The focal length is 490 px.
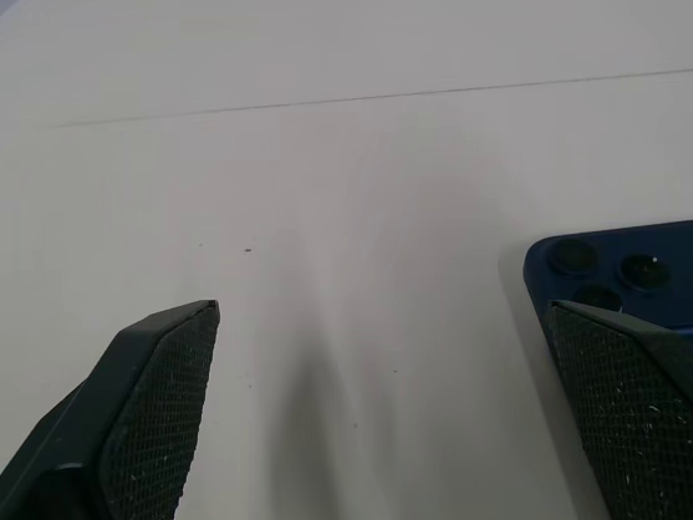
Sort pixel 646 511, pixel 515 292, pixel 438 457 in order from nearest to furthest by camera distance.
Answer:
pixel 646 511
pixel 438 457
pixel 515 292

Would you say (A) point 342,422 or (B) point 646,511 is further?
(A) point 342,422

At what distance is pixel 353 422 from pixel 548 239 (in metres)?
0.088

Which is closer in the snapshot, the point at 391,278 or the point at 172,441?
the point at 172,441

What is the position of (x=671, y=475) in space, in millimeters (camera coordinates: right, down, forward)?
(42, 28, 63)

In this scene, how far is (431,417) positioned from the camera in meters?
0.137

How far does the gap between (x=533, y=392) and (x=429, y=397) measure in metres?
0.029

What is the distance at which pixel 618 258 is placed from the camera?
0.157 metres

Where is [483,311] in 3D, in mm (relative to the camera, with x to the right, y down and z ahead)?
(45, 17, 160)

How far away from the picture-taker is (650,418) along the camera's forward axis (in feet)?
0.222

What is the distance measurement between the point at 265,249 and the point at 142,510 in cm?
13.0

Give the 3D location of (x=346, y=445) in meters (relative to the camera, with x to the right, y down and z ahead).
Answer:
(0.000, 0.052, 0.134)

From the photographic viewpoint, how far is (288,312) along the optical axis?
16.8cm

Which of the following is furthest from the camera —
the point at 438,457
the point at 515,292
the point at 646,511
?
the point at 515,292

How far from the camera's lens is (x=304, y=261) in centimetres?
18.2

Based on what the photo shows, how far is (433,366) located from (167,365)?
0.307ft

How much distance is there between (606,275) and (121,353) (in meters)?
0.140

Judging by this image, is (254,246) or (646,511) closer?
(646,511)

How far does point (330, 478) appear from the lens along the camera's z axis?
12.9 cm

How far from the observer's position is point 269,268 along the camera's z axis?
182 millimetres

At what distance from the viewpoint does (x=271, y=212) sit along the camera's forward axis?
0.202 meters

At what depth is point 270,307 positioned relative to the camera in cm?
17.0

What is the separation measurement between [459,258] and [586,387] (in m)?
0.093
